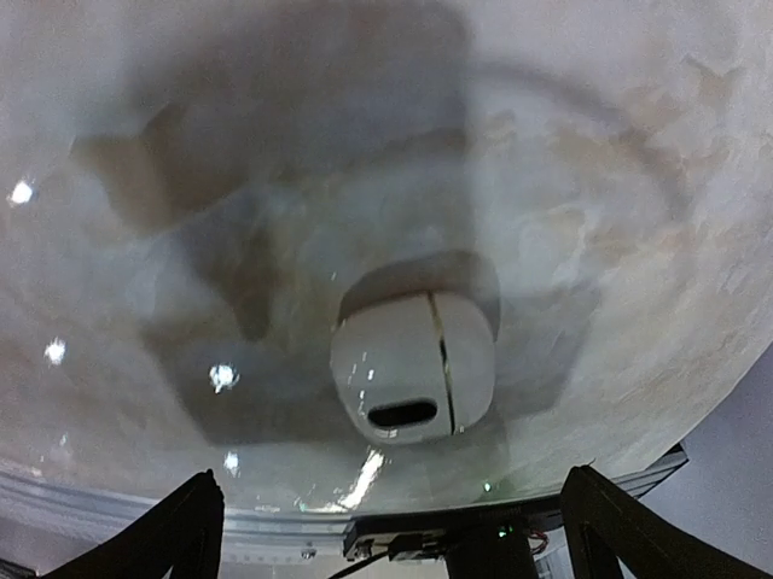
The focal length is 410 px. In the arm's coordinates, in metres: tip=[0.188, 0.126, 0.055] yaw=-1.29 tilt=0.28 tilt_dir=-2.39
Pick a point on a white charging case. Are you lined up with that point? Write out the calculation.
White charging case: at (412, 358)
Spot straight below the gripper: (380, 421)
Gap right in the image ≈ 0.008 m
Gap up in the image ≈ 0.022 m
Image right, in the arm's axes = (cos(yaw), sin(yaw)) = (cos(-1.29), sin(-1.29)) = (0.277, -0.961)
Image up, in the arm's axes = (-sin(yaw), cos(yaw)) = (0.961, 0.277)
Move = gap right × image right + gap up × image up = 0.008 × (0.277, -0.961) + 0.022 × (0.961, 0.277) = (0.023, -0.002) m
New position = tip + move = (0.188, 0.126) + (0.023, -0.002) = (0.211, 0.124) m
Length of the move = √(0.023² + (-0.002)²) = 0.023 m
Lined up (within 0.02 m)? 0.023 ≥ 0.02, so no
